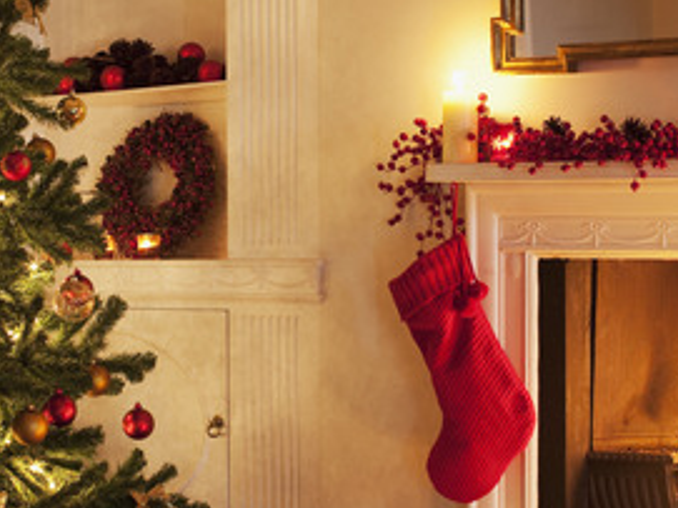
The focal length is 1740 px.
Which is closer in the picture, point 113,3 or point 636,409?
point 636,409

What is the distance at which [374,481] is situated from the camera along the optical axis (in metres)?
4.34

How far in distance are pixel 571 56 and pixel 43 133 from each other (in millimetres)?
1745

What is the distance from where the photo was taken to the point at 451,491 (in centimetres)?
406

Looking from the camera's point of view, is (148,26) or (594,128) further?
(148,26)

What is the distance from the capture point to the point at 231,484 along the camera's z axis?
4553mm

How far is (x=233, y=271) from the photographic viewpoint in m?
4.54

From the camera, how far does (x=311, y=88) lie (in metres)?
4.44

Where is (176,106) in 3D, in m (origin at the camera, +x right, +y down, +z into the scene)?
(-0.46, -0.42, 4.97)

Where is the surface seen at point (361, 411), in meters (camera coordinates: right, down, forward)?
(0.06, 0.40, 4.36)

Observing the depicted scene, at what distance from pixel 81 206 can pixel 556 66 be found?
113cm

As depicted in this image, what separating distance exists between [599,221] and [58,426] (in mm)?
1295

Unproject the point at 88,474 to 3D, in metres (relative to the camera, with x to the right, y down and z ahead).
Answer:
(-0.56, 0.50, 3.88)

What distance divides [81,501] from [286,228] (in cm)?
101

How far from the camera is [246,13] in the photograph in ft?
14.9

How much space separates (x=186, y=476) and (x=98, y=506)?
0.79m

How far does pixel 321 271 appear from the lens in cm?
441

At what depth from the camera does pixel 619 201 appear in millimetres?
3924

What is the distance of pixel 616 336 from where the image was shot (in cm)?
415

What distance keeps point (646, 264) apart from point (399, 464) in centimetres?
78
